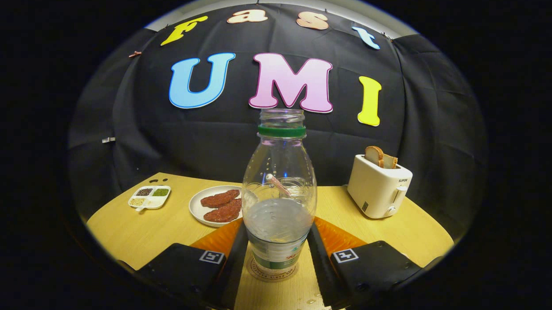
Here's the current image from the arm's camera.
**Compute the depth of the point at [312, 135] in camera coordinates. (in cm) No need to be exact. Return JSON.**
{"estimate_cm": 62}

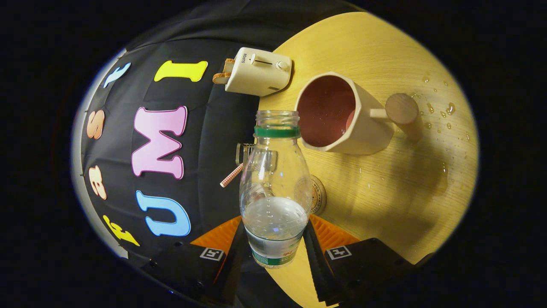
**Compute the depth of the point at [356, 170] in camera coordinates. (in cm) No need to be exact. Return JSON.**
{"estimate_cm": 20}

